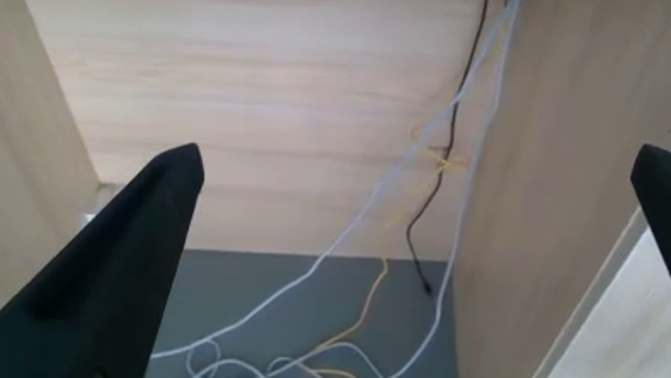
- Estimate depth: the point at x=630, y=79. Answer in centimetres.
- Approximately 44 cm.
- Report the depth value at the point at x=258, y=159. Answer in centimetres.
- Approximately 108 cm.
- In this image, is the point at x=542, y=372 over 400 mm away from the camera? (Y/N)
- Y.
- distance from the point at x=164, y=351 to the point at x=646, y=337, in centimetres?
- Approximately 91 cm.
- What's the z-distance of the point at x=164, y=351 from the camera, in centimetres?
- Approximately 115 cm.
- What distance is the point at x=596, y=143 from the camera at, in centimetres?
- Approximately 50 cm.
